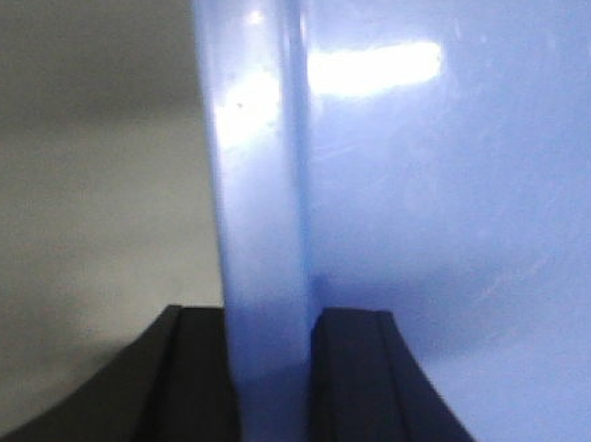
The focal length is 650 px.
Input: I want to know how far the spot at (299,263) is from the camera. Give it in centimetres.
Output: 10.4 cm
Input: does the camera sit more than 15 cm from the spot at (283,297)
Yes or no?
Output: no
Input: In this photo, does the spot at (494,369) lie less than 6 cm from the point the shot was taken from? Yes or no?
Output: no
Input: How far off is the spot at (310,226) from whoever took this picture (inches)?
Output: 5.0 in
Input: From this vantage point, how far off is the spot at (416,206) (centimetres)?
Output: 12.9 cm
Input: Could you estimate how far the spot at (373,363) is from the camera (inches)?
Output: 3.9 in
